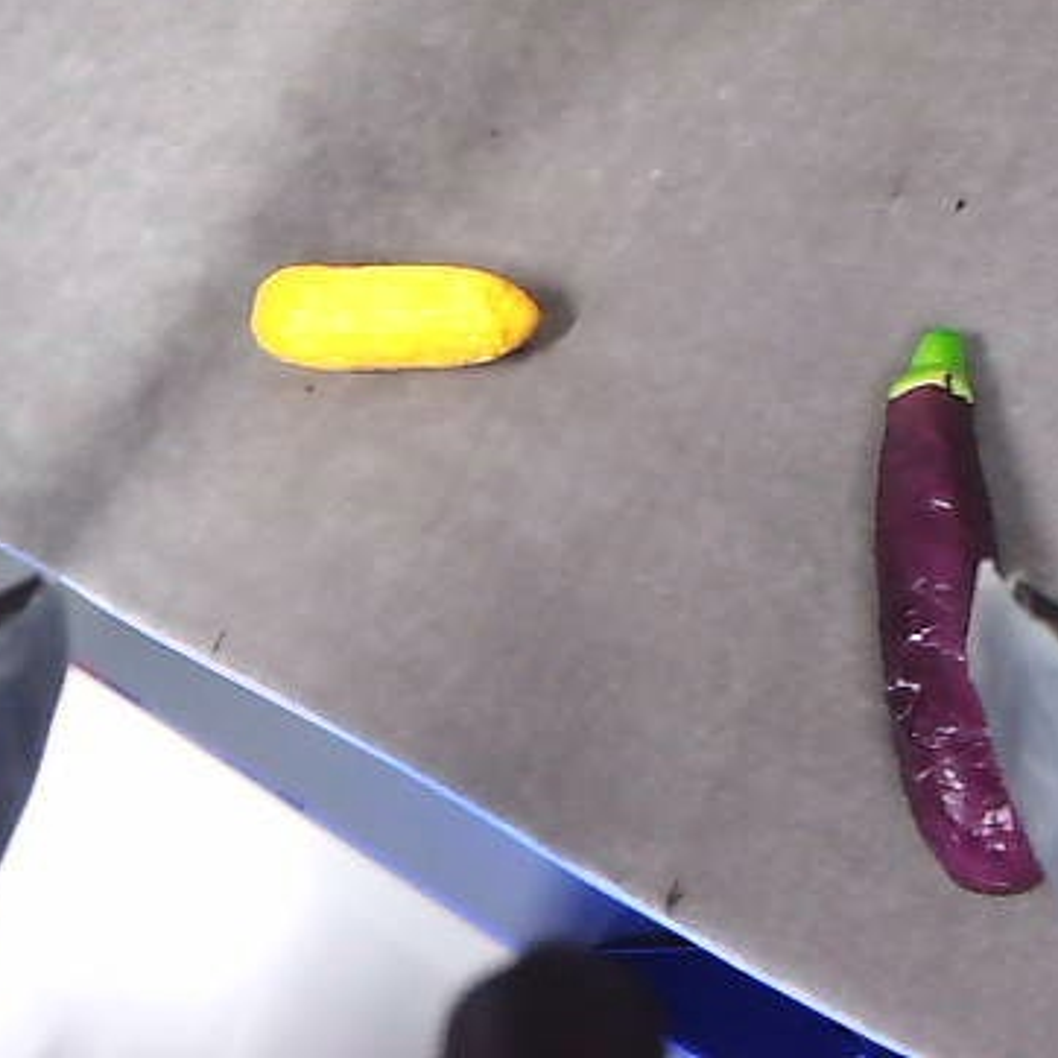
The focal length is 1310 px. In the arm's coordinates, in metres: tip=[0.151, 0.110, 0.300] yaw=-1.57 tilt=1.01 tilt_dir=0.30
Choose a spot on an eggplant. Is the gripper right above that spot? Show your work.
Eggplant: pixel (933, 539)
Going straight down, the gripper lands at: (1008, 1023)
Error right in the picture ≈ 0.008 m (measured parallel to the ground, though from here the point appears left of the landing spot)
Error up in the picture ≈ 0.117 m
Picture right, in the arm's axes = (cos(yaw), sin(yaw)) = (cos(-1.57), sin(-1.57)) = (0.001, -1.000)
Picture up, in the arm's axes = (-sin(yaw), cos(yaw)) = (1.000, 0.001)
Move = error right × picture right + error up × picture up = 0.008 × (0.001, -1.000) + 0.117 × (1.000, 0.001) = (0.117, -0.008) m
New position = tip + move = (0.151, 0.110) + (0.117, -0.008) = (0.268, 0.102) m
Distance to move = √(0.117² + (-0.008)²) = 0.117 m
Lined up (within 0.02 m)? 0.117 ≥ 0.02, so no
